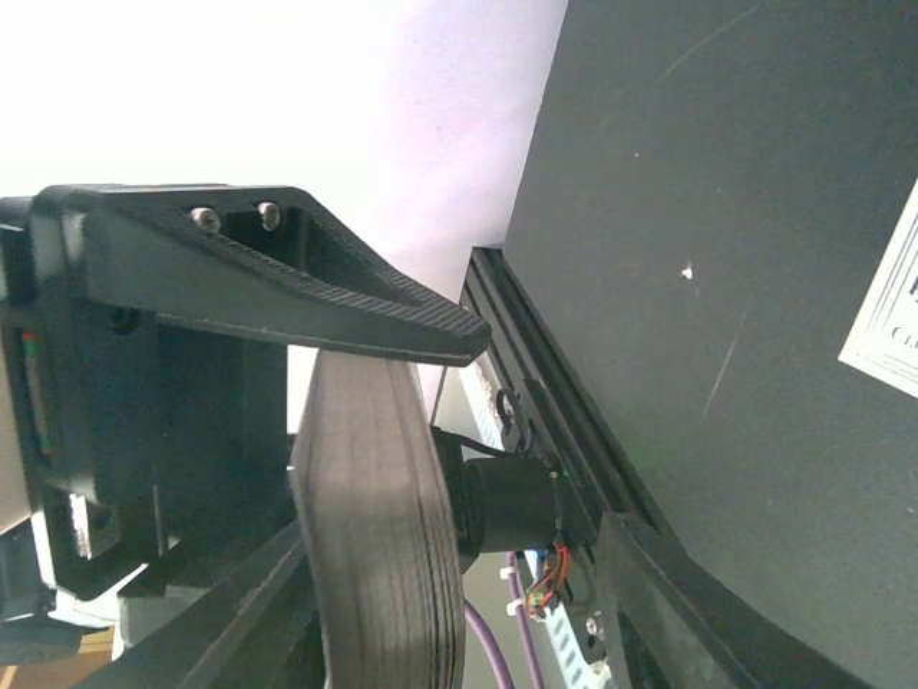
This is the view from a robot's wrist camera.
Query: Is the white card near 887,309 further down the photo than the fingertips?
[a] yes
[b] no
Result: [b] no
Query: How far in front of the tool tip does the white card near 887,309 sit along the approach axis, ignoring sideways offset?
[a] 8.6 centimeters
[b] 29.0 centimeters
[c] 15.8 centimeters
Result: [a] 8.6 centimeters
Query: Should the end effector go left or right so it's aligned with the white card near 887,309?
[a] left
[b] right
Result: [b] right
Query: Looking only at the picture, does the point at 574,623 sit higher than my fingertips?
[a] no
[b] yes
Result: [a] no
